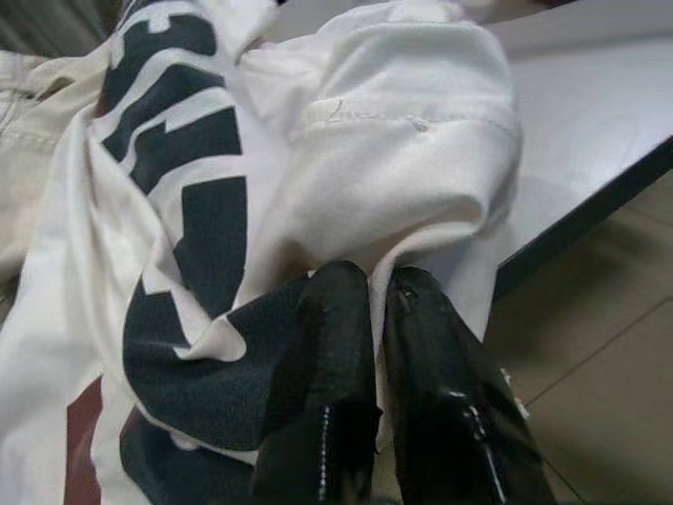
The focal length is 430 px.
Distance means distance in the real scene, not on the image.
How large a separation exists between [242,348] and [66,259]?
138 millimetres

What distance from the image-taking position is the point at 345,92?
0.104 meters

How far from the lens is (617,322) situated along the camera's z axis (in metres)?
0.839

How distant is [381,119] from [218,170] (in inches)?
3.39

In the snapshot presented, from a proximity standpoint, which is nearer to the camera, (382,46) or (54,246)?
(382,46)

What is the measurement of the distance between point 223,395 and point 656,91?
21.1 cm

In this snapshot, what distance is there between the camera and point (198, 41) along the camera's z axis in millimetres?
216

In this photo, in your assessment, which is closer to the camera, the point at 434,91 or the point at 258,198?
the point at 434,91

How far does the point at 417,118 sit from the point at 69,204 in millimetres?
195

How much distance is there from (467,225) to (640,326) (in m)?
0.935

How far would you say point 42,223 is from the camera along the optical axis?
22.5cm

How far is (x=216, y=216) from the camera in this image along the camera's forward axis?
0.488 feet

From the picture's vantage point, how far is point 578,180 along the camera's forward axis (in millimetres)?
166

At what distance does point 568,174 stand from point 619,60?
0.085 m

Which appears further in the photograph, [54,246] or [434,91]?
[54,246]

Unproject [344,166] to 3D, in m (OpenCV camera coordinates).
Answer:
(0.001, -0.019, 0.095)

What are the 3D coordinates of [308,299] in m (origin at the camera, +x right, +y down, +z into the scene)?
(-0.006, 0.009, 0.083)

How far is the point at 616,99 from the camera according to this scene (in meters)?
0.188

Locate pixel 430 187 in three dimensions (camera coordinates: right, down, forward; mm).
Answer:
(20, -14, 90)

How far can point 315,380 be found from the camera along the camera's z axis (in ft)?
0.199

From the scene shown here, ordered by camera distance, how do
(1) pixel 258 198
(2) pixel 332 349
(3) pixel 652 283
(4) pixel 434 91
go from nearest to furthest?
(2) pixel 332 349 → (4) pixel 434 91 → (1) pixel 258 198 → (3) pixel 652 283

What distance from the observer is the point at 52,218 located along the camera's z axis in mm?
222

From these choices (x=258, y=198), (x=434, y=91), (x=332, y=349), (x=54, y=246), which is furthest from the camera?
(x=54, y=246)
